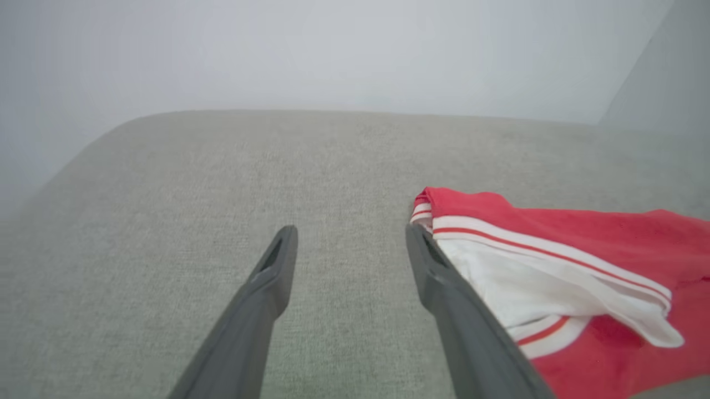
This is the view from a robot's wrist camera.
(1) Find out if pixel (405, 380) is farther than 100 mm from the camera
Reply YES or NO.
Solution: YES.
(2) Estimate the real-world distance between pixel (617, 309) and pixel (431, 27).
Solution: 518 mm.
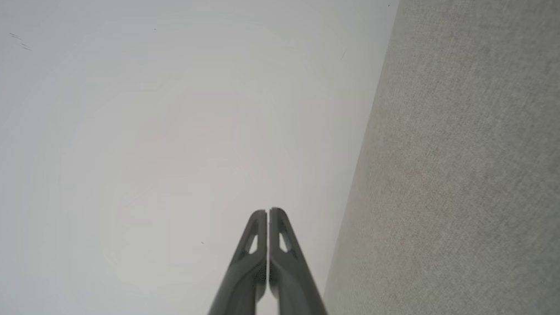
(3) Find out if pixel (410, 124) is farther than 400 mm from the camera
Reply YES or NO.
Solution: NO.
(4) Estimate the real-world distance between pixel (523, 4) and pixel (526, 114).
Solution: 63 mm.
